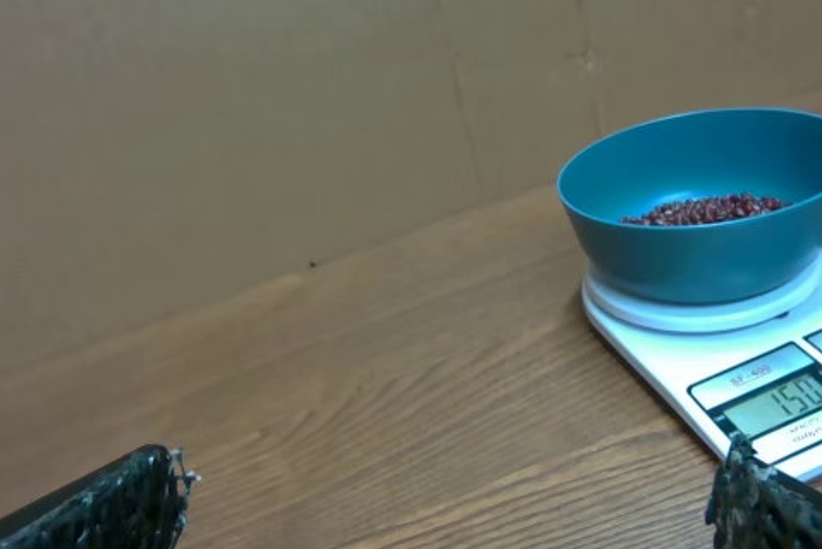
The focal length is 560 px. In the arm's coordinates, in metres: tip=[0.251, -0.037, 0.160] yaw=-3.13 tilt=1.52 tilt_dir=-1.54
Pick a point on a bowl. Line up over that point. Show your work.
Bowl: at (712, 202)
Where the gripper would land: below the picture
Gap right in the picture ≈ 0.158 m
Gap up in the picture ≈ 0.300 m
Picture right, in the arm's axes = (cos(yaw), sin(yaw)) = (cos(-3.13), sin(-3.13)) = (-1.000, -0.012)
Picture up, in the arm's axes = (-sin(yaw), cos(yaw)) = (0.012, -1.000)
Move = gap right * picture right + gap up * picture up = 0.158 * (-1.000, -0.012) + 0.300 * (0.012, -1.000) = (-0.154, -0.302) m
New position = tip + move = (0.251, -0.037) + (-0.154, -0.302) = (0.097, -0.339) m
Distance to move = sqrt((-0.154)^2 + (-0.302)^2) = 0.339 m
Already lined up (within 0.02 m)? 0.339 >= 0.02, so no
